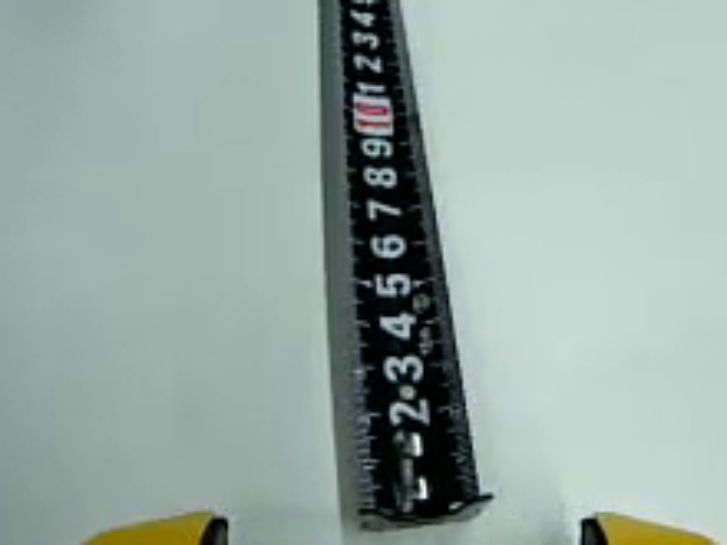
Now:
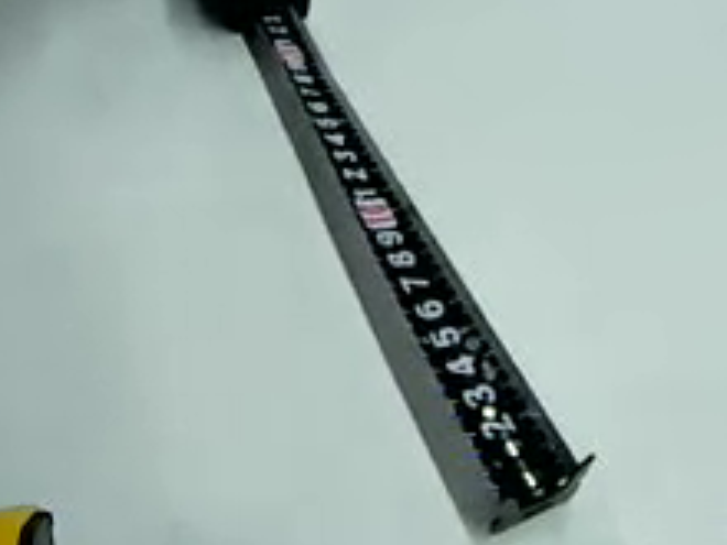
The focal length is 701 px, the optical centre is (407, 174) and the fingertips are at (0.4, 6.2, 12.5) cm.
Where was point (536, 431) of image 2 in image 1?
[450, 434]
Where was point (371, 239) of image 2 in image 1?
[353, 145]
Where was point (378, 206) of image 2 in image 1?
[380, 107]
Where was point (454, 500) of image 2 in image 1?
[338, 482]
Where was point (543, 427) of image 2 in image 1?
[458, 432]
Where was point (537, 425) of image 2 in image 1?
[453, 427]
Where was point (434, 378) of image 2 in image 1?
[357, 333]
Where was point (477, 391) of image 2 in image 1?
[403, 362]
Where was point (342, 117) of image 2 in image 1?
out of view
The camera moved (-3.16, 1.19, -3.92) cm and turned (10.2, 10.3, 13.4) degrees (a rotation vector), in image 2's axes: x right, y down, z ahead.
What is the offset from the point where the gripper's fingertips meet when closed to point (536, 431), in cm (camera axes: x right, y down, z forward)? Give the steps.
In image 1: (450, 434)
Lens distortion: noticeable, but triangulation still works here
Corrected for the turn = (450, 434) rotated by (-10.2, -10.3, -13.4) degrees = (402, 582)
Disparity in y = 582 − 431 = 151 px
Pixels from centre = 582 − 174 = 408 px
Depth = (focal length × move down − pixels from centre × move ahead) ÷ disparity = (701 × 1.19 − 408 × (-3.92)) ÷ 151 = (834.19 − (-1599.36)) ÷ 151 = 2433.55 ÷ 151 = 16.1 cm
Right of the camera ≈ 3.1 cm
Down from the camera ≈ 6.3 cm
From the fingertips = (right, down, depth) − fingertips = (3.1, 6.3, 16.1) − (0.4, 6.2, 12.5) = (2.7, 0.1, 3.6) cm
Between the fingers? no
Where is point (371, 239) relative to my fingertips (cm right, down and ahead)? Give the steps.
In image 1: (353, 145)
Lens distortion: small
Corrected for the turn = (353, 145) rotated by (-10.2, -10.3, -13.4) degrees = (232, 300)
Disparity in x = 232 − 371 = -139 px
Pixels from centre = 232 − 407 = -175 px
Depth = (focal length × move right − pixels from centre × move ahead) ÷ disparity = (701 × (-3.16) − (-175) × (-3.92)) ÷ (-139) = (-2215.16 − 686) ÷ (-139) = -2901.16 ÷ (-139) = 20.9 cm
Right of the camera = (x − centre x) × depth ÷ focal length = (371 − 407) × 20.9 ÷ 701 = -1.1 cm
Down from the camera = (y − centre y) × depth ÷ focal length = (239 − 174) × 20.9 ÷ 701 = 1.9 cm
From the fingertips = (right, down, depth) − fingertips = (-1.1, 1.9, 20.9) − (0.4, 6.2, 12.5) = (-1.5, -4.3, 8.4) cm
Between the fingers? no
